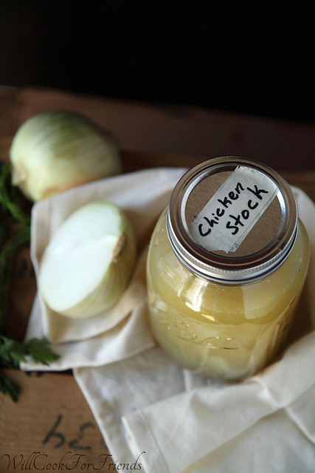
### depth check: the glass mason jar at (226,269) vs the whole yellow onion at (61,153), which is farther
whole yellow onion

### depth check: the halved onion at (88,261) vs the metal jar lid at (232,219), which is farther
halved onion

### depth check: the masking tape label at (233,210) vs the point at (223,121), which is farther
point at (223,121)

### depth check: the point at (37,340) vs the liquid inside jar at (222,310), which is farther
point at (37,340)

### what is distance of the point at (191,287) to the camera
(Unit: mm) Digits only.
396

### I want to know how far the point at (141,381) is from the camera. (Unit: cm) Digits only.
48.3

